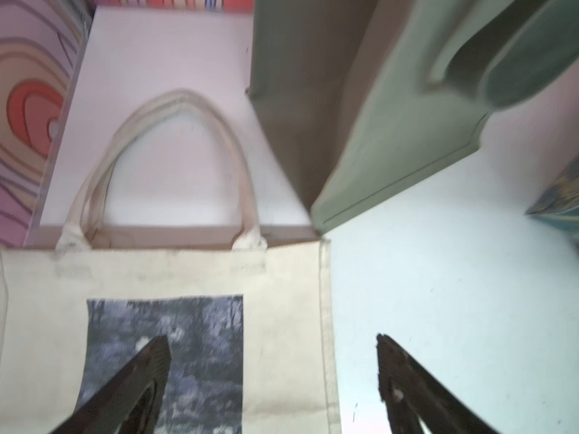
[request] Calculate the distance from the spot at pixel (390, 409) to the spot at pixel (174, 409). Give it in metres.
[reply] 0.246 m
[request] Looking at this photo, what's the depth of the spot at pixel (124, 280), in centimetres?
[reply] 24.9 cm
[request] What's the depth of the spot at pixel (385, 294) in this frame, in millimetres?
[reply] 292 mm
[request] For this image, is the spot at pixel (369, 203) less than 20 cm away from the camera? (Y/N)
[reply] N
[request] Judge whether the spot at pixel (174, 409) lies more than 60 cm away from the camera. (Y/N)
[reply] N
